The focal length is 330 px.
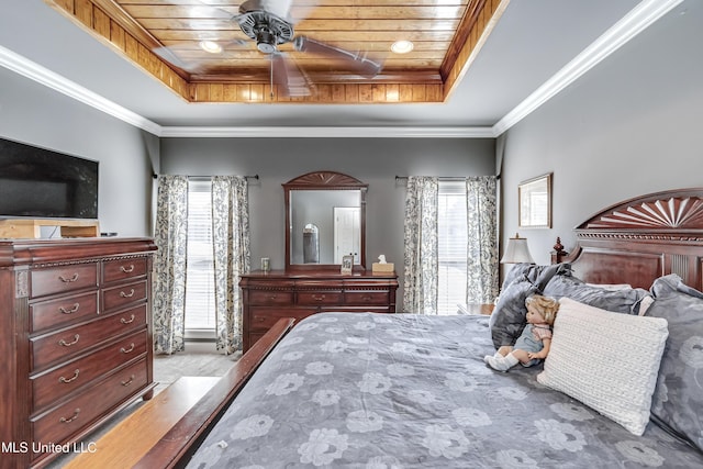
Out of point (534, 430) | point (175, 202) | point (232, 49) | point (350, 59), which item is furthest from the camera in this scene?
point (175, 202)

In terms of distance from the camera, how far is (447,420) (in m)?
1.09

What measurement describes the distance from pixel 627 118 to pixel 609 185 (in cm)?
41

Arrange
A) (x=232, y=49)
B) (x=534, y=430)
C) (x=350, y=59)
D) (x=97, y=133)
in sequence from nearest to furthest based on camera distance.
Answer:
(x=534, y=430), (x=350, y=59), (x=232, y=49), (x=97, y=133)

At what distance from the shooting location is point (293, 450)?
0.92 metres

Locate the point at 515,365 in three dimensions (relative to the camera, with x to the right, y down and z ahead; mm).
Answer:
(732, 583, 1472)

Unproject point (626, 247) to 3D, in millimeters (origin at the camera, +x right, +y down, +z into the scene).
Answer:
(1518, 73, 1821)

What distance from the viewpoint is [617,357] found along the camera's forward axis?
1.12 meters

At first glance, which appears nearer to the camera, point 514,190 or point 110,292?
point 110,292

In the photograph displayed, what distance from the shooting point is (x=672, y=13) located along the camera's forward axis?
1.65 m

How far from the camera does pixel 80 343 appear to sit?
217 centimetres

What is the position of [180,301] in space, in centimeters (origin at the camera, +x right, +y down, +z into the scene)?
(-209, 82, 403)

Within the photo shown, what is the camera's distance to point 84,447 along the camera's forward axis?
2.20 meters

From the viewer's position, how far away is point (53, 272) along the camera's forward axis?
6.53ft

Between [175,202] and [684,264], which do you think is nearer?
[684,264]

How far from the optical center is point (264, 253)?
4.14m

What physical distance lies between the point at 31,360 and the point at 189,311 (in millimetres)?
2316

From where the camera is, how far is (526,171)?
328 cm

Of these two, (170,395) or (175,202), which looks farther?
(175,202)

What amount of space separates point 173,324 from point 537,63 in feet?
14.8

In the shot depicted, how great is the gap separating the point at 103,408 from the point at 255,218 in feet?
7.74

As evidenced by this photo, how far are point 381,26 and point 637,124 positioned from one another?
1.71 metres

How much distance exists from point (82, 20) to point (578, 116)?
3.35 meters
